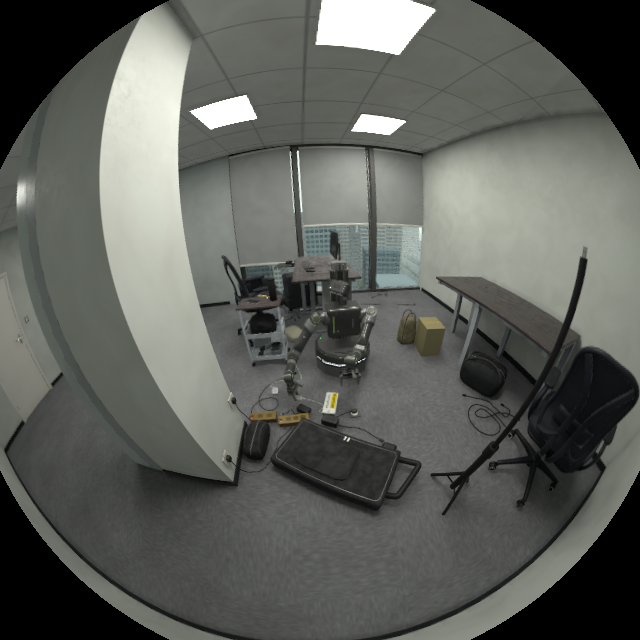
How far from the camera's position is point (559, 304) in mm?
1041

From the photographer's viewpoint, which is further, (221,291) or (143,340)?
(221,291)

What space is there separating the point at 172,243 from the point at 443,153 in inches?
146.12

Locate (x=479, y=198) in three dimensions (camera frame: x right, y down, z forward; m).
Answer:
(2.024, -1.542, 1.853)

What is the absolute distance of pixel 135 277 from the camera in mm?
504

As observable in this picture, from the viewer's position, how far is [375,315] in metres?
1.713

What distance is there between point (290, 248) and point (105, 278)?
311.4 centimetres

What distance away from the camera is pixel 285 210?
303.6 cm

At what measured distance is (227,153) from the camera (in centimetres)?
246.9

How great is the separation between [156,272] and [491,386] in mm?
2312

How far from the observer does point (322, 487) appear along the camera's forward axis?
3.033ft

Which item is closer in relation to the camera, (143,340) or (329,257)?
(143,340)

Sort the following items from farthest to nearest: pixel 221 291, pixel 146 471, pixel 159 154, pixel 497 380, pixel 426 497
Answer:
pixel 221 291, pixel 497 380, pixel 146 471, pixel 426 497, pixel 159 154

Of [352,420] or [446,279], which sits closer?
[352,420]

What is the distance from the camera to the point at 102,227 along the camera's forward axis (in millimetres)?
328

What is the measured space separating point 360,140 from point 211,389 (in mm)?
3718

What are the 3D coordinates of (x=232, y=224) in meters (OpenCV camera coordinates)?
(-1.465, -1.599, 3.116)

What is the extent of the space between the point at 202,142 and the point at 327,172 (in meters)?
1.981

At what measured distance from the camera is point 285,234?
3.214 metres

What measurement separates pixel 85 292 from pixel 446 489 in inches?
77.59

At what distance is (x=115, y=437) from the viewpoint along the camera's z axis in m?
0.780

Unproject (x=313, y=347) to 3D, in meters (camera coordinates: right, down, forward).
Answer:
(-0.073, 0.308, 2.369)

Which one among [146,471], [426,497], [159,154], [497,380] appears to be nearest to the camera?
[159,154]
